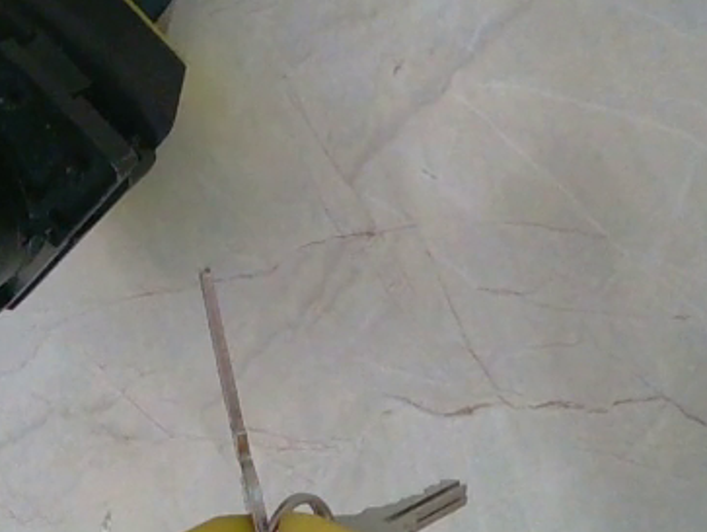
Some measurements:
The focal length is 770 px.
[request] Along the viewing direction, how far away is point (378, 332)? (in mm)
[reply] 214 mm.
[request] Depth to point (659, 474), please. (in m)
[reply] 0.172 m.
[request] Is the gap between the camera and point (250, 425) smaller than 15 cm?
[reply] Nope.
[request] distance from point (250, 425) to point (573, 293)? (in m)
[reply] 0.109 m.
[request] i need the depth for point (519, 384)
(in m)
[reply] 0.191 m.
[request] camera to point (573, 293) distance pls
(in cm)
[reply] 18.4 cm.
